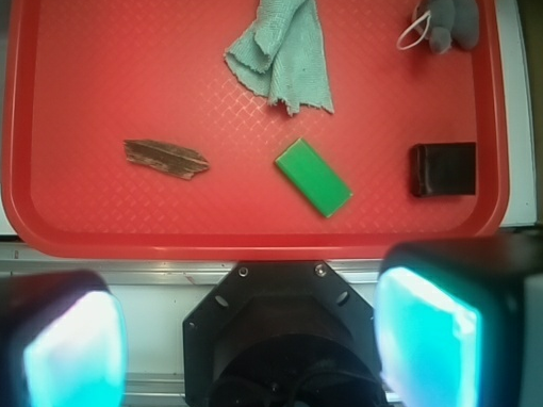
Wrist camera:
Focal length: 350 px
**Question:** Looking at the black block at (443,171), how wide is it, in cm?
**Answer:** 5.1 centimeters

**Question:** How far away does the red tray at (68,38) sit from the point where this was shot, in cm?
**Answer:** 29.9 centimeters

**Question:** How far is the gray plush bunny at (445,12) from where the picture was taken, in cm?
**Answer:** 26.3 centimeters

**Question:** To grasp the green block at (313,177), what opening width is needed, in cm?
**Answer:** 3.1 centimeters

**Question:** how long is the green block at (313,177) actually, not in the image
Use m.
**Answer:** 0.063 meters

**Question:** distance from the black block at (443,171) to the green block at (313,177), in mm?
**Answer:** 104 millimeters

